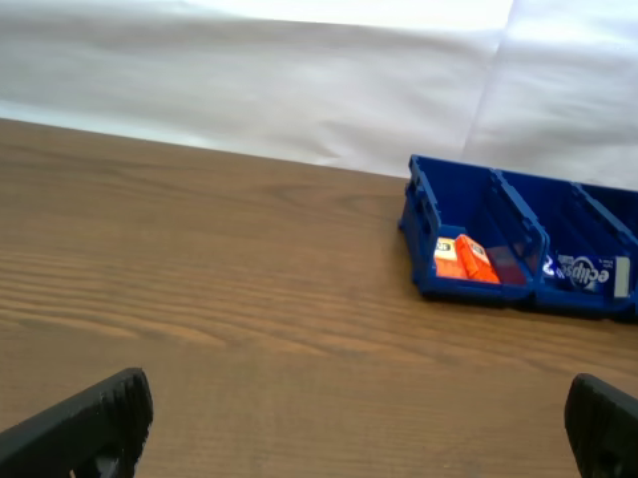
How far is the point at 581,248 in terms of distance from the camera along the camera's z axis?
44.0 centimetres

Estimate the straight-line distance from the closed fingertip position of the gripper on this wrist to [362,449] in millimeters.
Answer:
195

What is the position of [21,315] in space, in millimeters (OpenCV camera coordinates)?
(-212, 55, 322)

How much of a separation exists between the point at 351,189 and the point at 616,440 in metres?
0.510

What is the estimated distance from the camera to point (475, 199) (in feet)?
1.609

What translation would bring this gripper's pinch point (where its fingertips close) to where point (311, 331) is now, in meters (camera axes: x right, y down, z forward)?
(-0.012, 0.037, 0.248)

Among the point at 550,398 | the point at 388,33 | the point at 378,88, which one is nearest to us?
the point at 550,398

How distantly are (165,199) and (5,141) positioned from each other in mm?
231

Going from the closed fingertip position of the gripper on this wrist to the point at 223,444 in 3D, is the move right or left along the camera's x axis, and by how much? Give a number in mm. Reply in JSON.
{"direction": "left", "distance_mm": 63}

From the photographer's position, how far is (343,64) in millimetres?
538

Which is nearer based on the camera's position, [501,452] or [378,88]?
[501,452]

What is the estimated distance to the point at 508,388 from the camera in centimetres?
31.9

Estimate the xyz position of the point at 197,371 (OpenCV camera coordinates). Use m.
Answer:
(-0.082, 0.090, 0.300)

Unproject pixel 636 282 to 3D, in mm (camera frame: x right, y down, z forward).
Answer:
(289, 39, 369)

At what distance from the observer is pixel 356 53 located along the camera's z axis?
1.739 ft

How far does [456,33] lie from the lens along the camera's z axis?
1.671 ft

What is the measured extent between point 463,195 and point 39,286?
0.420m

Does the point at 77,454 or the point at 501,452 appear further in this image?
the point at 501,452

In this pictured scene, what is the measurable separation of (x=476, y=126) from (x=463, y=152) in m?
0.038

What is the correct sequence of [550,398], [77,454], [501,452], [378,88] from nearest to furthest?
[77,454], [501,452], [550,398], [378,88]

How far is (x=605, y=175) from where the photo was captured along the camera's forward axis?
23.66 inches

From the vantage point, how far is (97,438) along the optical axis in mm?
86

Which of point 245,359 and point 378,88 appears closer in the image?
point 245,359

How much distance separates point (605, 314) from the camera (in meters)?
0.400

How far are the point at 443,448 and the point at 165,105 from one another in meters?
0.520

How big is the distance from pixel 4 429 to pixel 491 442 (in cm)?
29.3

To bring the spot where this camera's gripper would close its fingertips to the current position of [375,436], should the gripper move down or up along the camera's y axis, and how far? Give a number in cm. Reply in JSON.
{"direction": "down", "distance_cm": 9.0}
